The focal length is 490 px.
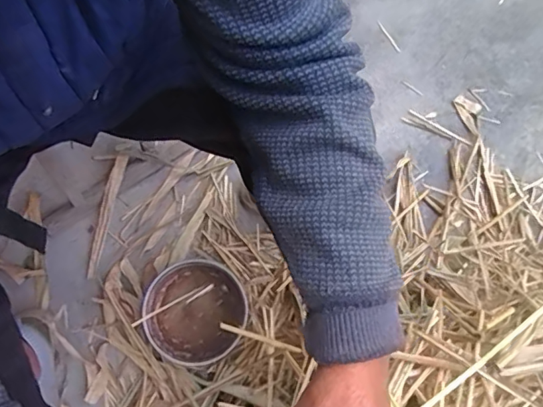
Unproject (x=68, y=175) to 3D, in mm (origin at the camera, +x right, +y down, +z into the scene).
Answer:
(-362, -51, 863)

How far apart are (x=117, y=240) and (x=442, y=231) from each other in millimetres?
586

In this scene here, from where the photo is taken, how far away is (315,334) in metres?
0.326

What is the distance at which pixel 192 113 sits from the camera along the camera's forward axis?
481 mm

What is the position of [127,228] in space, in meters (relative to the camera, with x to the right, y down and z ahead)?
(-0.262, 0.046, 0.880)

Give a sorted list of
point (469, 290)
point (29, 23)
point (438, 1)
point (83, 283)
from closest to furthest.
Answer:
1. point (29, 23)
2. point (469, 290)
3. point (83, 283)
4. point (438, 1)

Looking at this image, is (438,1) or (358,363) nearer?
(358,363)

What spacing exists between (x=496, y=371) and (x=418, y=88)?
0.619 m

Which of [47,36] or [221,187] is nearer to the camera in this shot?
[47,36]

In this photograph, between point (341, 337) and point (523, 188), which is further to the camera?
point (523, 188)

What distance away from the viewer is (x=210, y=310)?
815mm

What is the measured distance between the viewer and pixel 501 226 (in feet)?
2.940

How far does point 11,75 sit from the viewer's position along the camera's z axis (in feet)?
0.917

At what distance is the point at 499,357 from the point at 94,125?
20.93 inches

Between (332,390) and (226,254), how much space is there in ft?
1.858

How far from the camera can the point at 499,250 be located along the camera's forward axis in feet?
2.851

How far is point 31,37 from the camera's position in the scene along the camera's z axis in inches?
10.38

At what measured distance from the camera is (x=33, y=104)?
1.005 ft

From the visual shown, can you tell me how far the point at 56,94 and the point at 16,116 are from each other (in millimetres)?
28

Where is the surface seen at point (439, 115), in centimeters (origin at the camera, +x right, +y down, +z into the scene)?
(34.1, -17.9, 98.4)

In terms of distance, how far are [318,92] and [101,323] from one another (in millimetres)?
637

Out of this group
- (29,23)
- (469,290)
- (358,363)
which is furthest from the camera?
(469,290)

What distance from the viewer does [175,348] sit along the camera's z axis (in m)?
0.794
